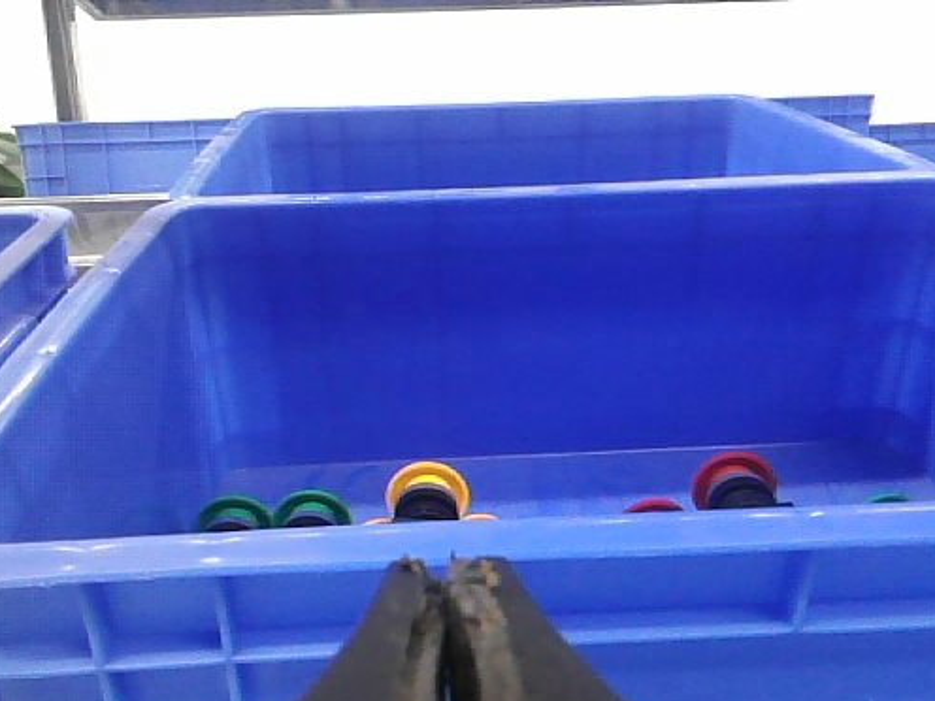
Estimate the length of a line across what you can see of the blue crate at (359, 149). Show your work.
Physical span ≈ 42.5 cm
Edge pixels: (201, 154), (855, 134)
Span in pixels = √((855 − 201)² + (154 − 134)²) = 654 px
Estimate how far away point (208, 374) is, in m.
0.50
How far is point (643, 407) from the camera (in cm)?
53.8
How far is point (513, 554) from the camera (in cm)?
20.2
